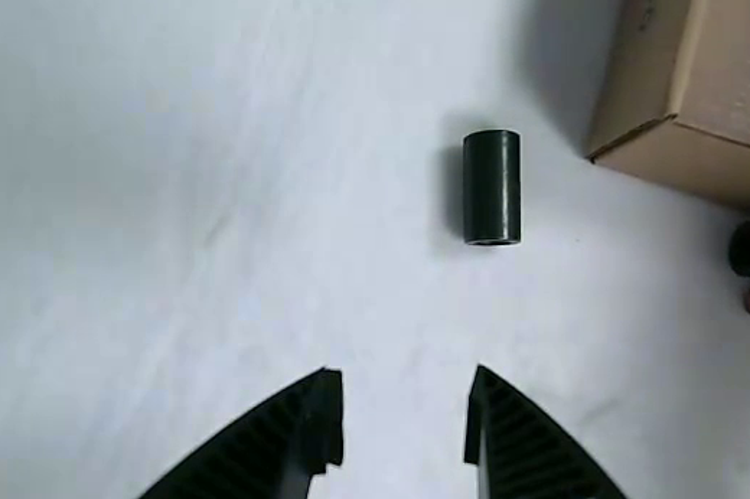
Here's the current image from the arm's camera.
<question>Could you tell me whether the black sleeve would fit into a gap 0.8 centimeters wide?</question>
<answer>no</answer>
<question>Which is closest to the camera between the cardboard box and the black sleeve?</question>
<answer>the black sleeve</answer>
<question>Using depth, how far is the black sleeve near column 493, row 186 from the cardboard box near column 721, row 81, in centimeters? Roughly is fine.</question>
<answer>11 centimeters</answer>
